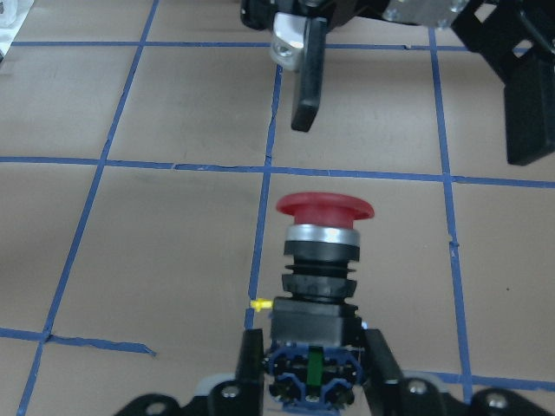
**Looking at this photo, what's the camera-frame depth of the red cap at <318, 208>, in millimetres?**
It's about 144 mm away.

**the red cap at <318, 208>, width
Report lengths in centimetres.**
Approximately 1.2 cm.

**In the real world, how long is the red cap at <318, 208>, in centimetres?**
Estimated 3.6 cm.

